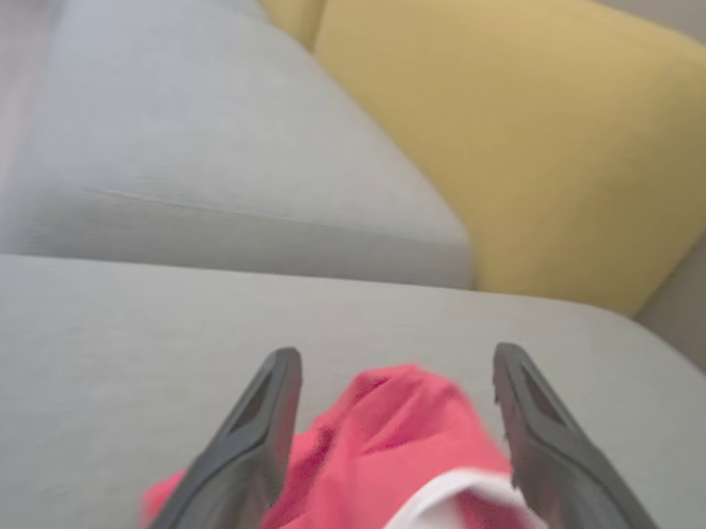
Pick the farther one: the spot at pixel x=318, y=284 or the spot at pixel x=627, y=258.
the spot at pixel x=627, y=258
Estimate the camera's range to the spot at pixel x=17, y=451.
8.1 inches
As seen in the photo, which lies farther from the camera: the spot at pixel x=263, y=186 or the spot at pixel x=108, y=491?
the spot at pixel x=263, y=186
The spot at pixel x=96, y=368 is how far from the camera?
10.0 inches
Estimate the real-world distance between the spot at pixel x=263, y=186 and the spot at pixel x=108, y=491.
17.1 inches
